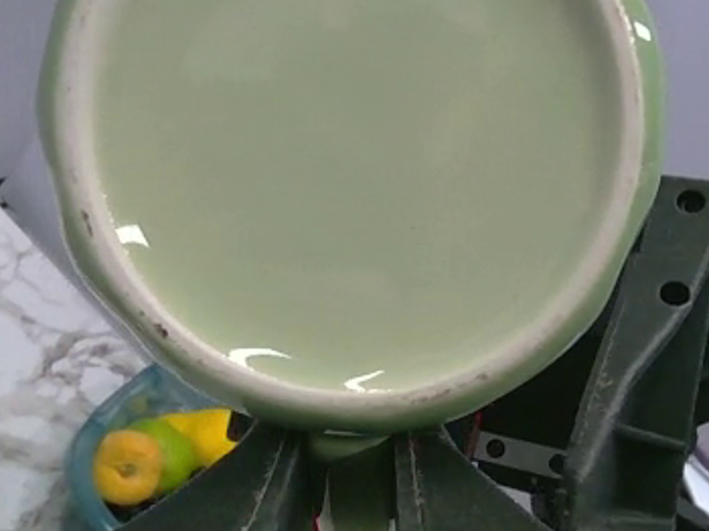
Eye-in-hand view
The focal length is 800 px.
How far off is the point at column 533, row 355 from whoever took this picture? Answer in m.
about 0.101 m
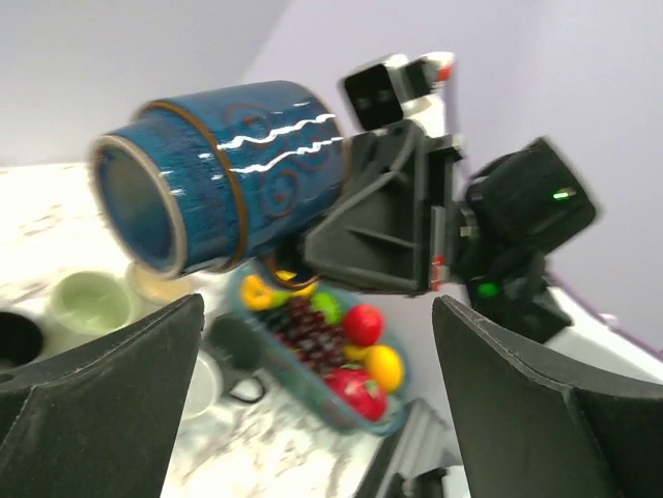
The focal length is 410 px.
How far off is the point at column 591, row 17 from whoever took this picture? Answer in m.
about 0.570 m
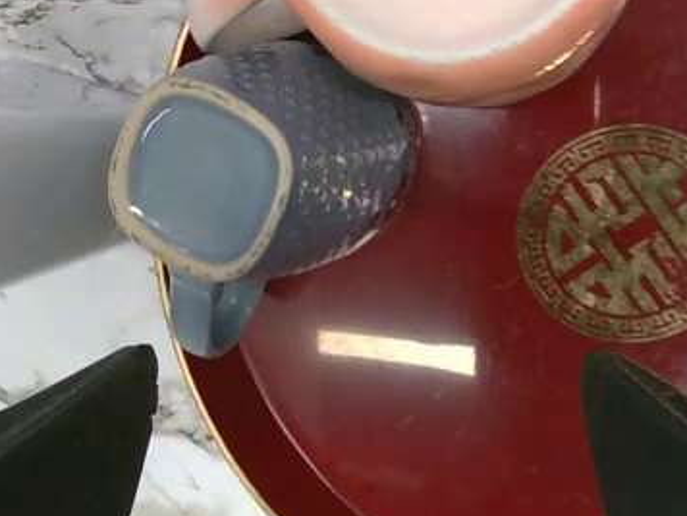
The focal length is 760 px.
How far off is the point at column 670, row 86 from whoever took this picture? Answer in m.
about 0.222 m
